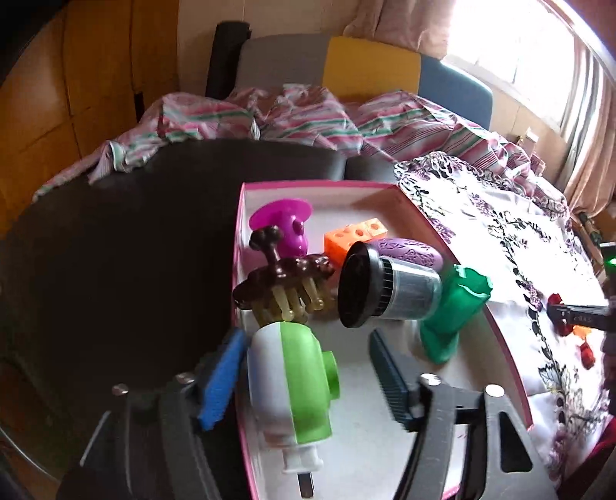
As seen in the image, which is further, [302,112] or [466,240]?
[302,112]

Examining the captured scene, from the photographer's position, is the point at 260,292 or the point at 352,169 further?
the point at 352,169

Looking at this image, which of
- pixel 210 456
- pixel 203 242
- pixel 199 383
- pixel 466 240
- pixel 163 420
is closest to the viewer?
pixel 163 420

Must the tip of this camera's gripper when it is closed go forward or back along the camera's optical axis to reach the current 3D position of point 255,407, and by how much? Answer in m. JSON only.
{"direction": "back", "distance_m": 0.040}

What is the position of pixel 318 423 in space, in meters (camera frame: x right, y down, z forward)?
(0.005, 0.068, 0.088)

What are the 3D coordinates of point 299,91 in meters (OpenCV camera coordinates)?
(-0.021, -0.607, 0.641)

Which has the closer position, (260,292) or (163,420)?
(163,420)

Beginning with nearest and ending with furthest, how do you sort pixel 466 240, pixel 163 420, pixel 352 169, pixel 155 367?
1. pixel 163 420
2. pixel 155 367
3. pixel 466 240
4. pixel 352 169

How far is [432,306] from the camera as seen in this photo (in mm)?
150

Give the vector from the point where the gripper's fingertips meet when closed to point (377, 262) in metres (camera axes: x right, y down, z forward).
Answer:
(0.043, -0.039, 0.008)

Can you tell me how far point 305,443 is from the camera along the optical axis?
0.08m

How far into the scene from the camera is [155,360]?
0.14 meters

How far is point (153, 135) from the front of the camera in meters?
0.42

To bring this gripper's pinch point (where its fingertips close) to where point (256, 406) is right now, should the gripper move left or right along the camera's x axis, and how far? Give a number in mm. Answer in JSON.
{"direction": "left", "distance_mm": 22}

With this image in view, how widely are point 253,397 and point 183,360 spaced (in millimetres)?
87

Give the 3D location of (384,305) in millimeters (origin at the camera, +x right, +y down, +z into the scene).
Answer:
(49, 23, 142)

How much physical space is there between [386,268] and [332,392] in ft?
0.27

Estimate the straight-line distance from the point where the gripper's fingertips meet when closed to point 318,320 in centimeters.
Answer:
4.1

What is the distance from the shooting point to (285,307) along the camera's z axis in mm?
124

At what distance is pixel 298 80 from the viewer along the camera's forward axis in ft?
2.33

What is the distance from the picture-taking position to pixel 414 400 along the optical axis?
0.214ft

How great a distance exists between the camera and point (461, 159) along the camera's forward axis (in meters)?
0.48

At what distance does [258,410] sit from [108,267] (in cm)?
23.2

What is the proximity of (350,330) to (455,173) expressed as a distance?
1.545 ft

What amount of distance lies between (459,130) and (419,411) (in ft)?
2.34

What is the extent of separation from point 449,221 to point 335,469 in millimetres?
327

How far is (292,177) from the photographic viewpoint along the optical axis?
1.080ft
